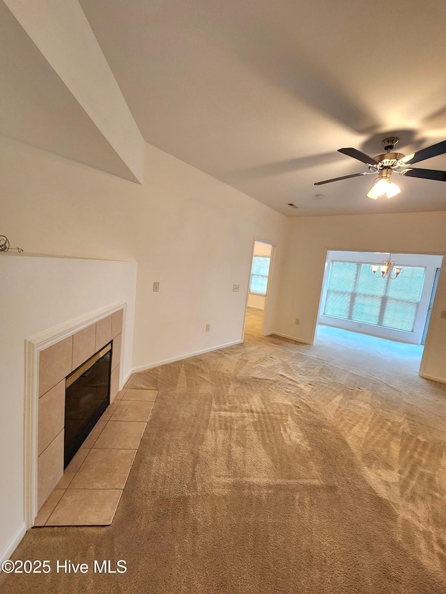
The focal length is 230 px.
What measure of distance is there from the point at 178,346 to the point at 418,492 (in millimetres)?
2782

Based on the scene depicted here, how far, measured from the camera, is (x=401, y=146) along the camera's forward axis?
2.07 m

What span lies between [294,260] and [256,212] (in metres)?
1.49

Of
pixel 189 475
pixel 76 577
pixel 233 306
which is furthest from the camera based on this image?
pixel 233 306

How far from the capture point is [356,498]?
1554 mm

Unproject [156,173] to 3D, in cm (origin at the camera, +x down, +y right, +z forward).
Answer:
(-145, -78, 270)

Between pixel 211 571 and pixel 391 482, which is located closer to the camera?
pixel 211 571

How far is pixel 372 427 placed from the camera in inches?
92.0

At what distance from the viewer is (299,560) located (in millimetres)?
1177

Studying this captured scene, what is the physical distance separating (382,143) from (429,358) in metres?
3.52

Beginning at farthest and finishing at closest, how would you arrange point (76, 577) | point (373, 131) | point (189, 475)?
point (373, 131) → point (189, 475) → point (76, 577)

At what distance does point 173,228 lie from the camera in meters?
2.99

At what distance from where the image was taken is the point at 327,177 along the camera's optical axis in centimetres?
289

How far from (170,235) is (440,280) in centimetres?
424

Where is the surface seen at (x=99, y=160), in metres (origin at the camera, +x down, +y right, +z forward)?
(-1.19, -1.08, 2.02)

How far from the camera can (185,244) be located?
316 cm

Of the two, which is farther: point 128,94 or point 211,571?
point 128,94

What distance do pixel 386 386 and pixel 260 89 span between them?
12.6 ft

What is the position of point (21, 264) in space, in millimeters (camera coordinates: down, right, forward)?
(-142, -893, 1021)

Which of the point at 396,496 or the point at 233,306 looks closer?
the point at 396,496

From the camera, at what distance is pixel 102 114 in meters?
1.53

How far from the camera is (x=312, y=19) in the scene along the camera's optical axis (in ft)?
3.74

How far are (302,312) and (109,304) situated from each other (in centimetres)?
405
